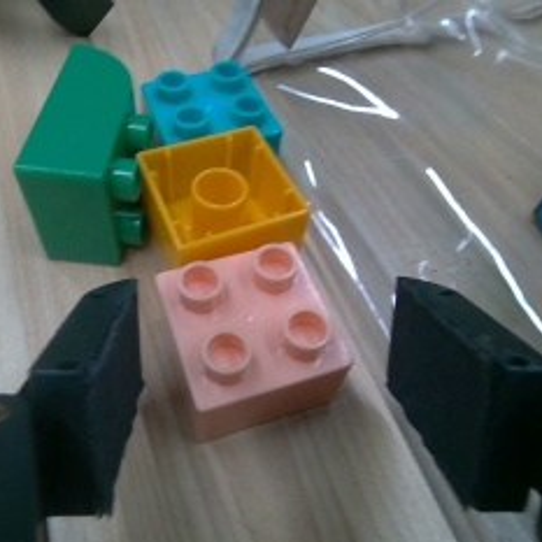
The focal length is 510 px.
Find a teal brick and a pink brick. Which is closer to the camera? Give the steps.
Teal brick: at (212, 103), depth ≈ 13.8 cm
Pink brick: at (254, 338), depth ≈ 9.9 cm
Comparison: 9.9 < 13.8
Closer to the camera: pink brick
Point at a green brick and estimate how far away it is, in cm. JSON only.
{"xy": [73, 175], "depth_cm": 10.6}
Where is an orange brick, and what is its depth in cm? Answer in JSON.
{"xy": [224, 191], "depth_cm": 12.1}
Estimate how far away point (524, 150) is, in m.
0.160
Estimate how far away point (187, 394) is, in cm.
10.1
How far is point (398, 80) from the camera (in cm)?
17.7
